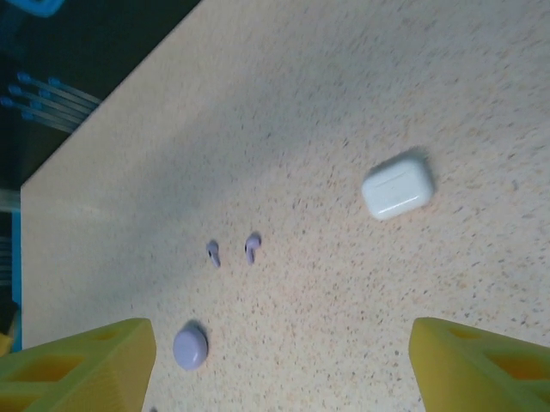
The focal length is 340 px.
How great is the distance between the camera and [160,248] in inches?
19.38

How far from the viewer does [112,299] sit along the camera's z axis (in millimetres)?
543

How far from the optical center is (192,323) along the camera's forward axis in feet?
1.42

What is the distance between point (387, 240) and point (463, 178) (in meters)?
0.08

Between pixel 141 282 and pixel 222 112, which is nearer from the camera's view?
pixel 222 112

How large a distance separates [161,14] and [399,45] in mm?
392

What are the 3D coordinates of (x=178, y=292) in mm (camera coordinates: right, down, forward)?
(-133, 113, 457)

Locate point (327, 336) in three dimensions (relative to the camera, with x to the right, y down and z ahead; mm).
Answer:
(51, 124, 329)

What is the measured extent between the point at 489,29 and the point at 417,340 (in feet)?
1.02

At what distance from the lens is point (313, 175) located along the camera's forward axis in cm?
36.5

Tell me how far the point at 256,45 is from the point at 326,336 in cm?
36.6

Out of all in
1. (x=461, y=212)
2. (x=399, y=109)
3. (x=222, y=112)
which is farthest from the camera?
(x=222, y=112)

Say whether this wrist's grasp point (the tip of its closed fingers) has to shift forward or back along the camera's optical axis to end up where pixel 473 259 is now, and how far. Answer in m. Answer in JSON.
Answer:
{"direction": "forward", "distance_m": 0.176}

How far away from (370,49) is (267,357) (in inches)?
13.59

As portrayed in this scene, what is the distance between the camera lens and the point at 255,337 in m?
0.38

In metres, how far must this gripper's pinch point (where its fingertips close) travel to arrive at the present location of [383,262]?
0.24

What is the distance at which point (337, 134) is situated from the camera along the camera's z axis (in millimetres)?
355

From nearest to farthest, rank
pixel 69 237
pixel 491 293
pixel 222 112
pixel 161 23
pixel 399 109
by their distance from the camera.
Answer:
pixel 491 293 < pixel 399 109 < pixel 222 112 < pixel 161 23 < pixel 69 237

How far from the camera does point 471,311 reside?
0.27m

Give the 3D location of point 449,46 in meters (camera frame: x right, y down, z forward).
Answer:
(0.158, -0.148, 0.303)

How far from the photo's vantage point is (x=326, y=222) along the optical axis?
0.35m

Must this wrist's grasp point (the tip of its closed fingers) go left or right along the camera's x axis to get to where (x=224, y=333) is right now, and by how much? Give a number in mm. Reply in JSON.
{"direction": "left", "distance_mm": 63}

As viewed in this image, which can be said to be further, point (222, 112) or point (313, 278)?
point (222, 112)

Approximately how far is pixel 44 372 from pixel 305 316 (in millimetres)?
295

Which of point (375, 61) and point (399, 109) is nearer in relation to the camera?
point (399, 109)

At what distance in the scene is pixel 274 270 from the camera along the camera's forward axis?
0.38 m

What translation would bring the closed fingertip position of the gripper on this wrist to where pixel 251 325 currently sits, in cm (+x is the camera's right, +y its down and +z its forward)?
(-3.0, 9.8, 28.8)
